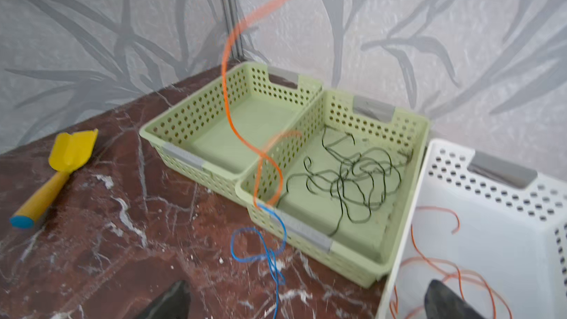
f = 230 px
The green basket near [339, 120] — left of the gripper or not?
No.
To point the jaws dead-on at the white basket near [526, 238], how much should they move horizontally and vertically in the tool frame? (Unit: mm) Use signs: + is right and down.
[+331, +175]
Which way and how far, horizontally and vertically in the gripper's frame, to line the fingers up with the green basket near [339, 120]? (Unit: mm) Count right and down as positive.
[+69, +74]
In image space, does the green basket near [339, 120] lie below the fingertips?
No.
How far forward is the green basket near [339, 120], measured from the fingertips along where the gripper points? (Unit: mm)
423
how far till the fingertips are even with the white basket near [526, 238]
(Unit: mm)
205
